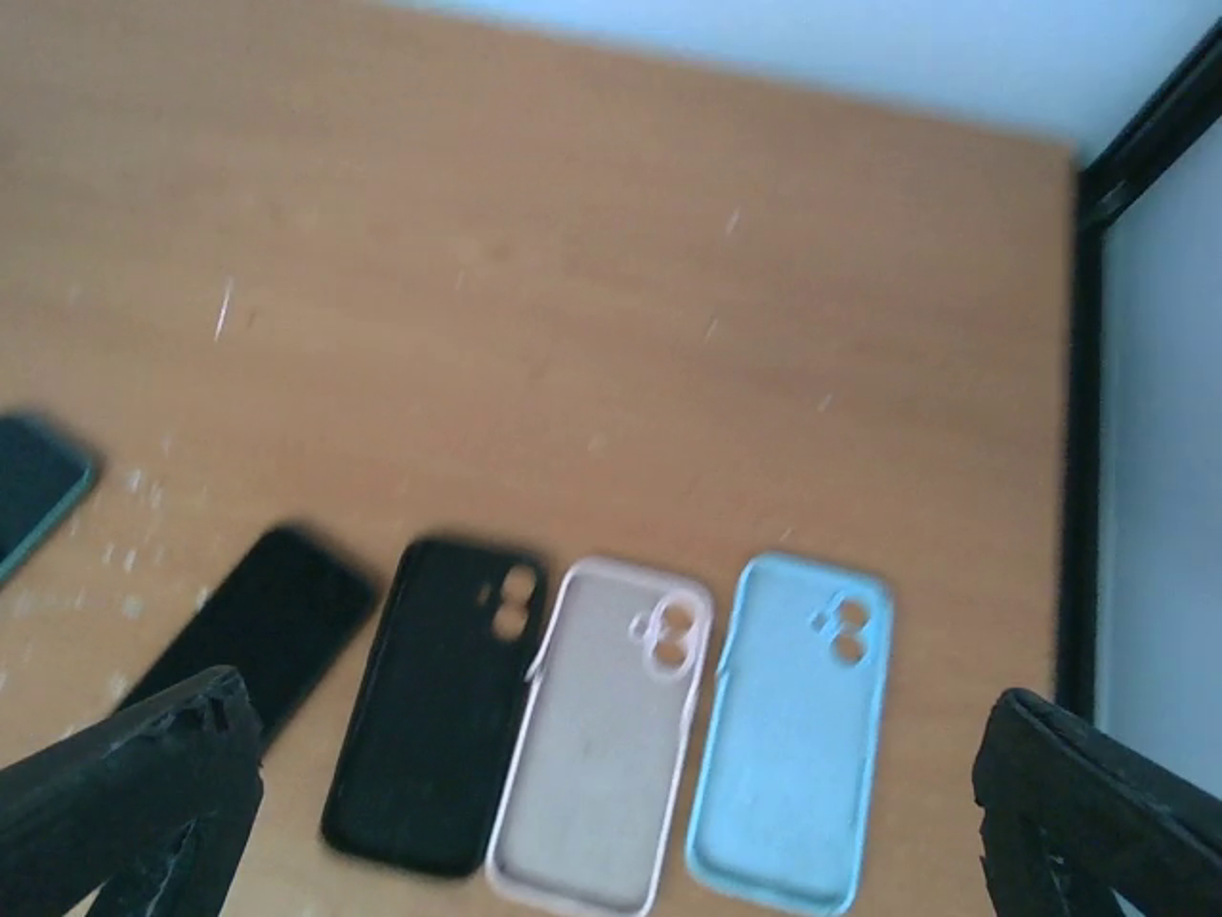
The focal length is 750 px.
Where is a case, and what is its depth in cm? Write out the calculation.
Pixel: (783, 797)
Endpoints: (713, 719), (874, 748)
Size in the image = sqrt((874 - 713)^2 + (748 - 719)^2) = 164 px
True size: about 7.8 cm
Distance = focal length * true size / size in the image = 750 * 7.8 / 164 = 35.7 cm
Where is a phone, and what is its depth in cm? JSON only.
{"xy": [291, 606], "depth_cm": 36.7}
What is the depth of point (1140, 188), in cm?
49.0
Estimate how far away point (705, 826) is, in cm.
33.9
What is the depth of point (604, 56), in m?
0.513
